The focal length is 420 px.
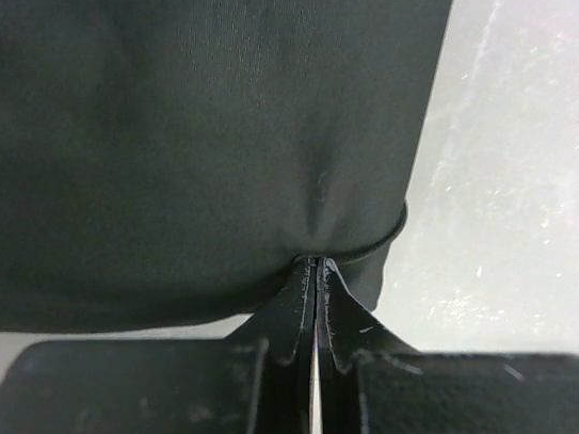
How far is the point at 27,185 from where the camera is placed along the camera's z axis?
0.13m

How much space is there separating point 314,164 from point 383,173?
0.03 meters

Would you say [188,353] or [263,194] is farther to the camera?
[263,194]

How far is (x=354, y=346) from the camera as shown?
0.246ft

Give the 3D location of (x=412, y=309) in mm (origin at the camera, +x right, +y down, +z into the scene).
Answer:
(56, 42, 187)

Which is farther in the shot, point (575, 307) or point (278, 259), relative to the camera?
point (575, 307)

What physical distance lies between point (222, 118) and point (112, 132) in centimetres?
3.4

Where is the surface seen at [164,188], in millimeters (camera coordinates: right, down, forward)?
(-41, -9, 138)

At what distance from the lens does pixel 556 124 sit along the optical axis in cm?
17.8

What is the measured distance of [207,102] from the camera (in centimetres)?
13.3

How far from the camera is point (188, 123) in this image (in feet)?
0.44

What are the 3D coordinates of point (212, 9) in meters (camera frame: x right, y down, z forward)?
(-0.023, -0.062, 0.125)

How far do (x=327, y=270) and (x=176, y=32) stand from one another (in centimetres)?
8.5

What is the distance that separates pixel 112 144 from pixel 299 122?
60 millimetres

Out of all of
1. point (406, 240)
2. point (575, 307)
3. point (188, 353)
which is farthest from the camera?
point (575, 307)

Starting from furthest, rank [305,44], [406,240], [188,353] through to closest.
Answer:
[406,240]
[305,44]
[188,353]

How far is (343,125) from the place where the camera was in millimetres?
144

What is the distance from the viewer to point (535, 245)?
19.6cm

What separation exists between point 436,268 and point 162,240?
117 mm

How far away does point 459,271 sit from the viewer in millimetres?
188

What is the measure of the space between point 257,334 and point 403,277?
0.369 ft

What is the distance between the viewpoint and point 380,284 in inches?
6.99

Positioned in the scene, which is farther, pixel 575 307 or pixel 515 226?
pixel 575 307
